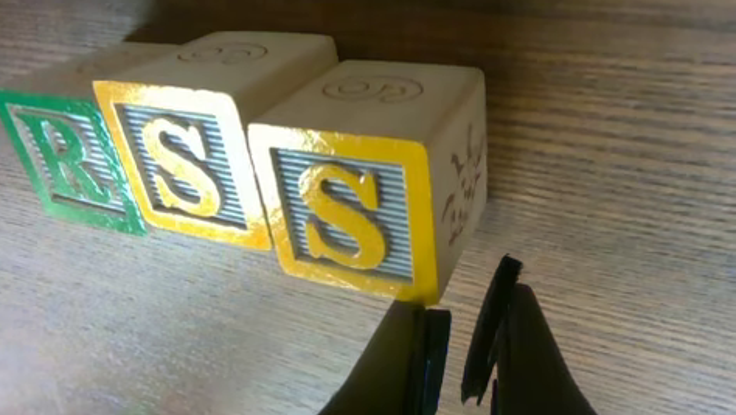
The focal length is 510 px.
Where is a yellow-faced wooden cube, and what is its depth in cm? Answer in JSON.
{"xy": [368, 146], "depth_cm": 7.3}
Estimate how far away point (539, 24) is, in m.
0.088
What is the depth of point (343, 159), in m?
0.076
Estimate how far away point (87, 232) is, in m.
0.170
